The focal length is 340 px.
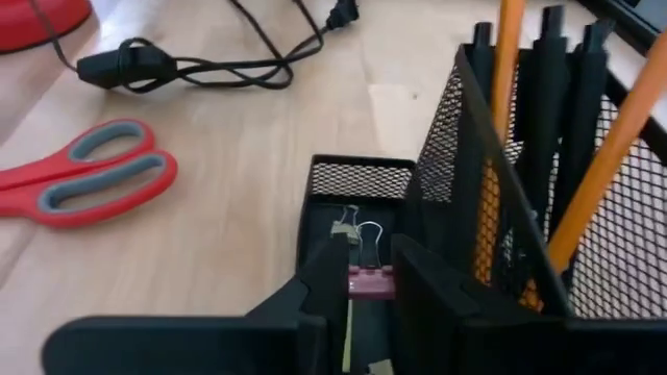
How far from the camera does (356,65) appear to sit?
292 millimetres

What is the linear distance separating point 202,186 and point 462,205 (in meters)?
0.15

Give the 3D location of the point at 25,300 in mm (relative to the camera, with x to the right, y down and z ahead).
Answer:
(-137, 49, 148)

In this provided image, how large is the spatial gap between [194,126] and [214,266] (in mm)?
106

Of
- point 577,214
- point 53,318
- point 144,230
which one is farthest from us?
point 144,230

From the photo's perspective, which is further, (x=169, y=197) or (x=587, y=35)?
(x=169, y=197)

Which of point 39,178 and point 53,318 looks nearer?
point 53,318

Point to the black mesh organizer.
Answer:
(458,188)

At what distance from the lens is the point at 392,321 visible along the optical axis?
5.93 inches

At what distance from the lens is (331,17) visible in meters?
0.32

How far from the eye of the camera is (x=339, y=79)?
0.28 m

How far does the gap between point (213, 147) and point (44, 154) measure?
0.10 m

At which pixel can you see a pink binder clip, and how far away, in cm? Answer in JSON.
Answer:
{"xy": [364, 276], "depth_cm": 9.8}

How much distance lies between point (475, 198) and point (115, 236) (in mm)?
171

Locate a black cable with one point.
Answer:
(208, 63)

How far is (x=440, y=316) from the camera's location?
0.07 m

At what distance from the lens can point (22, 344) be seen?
0.452 feet

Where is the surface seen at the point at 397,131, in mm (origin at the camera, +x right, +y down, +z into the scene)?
(45, -42, 243)

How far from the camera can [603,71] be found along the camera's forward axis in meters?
0.10

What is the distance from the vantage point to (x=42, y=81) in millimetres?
242
